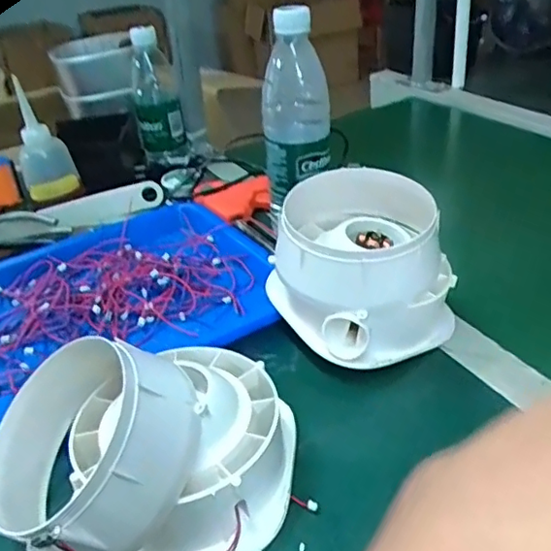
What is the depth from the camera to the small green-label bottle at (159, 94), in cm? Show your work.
Edges: (144, 25), (166, 162)
True size across the line of sight ≈ 19.1 cm
Size in pixels = √((166 - 144)² + (162 - 25)²) = 139 px
Focal length ≈ 590 px
Distance from the camera = focal length · true size / size in pixels = 590 · 19.1 / 139 = 81.1 cm
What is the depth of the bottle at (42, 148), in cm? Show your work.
Edges: (11, 75), (65, 200)
True size across the line of sight ≈ 15.7 cm
Size in pixels = √((65 - 11)² + (200 - 75)²) = 136 px
Distance from the camera = focal length · true size / size in pixels = 590 · 15.7 / 136 = 68.1 cm
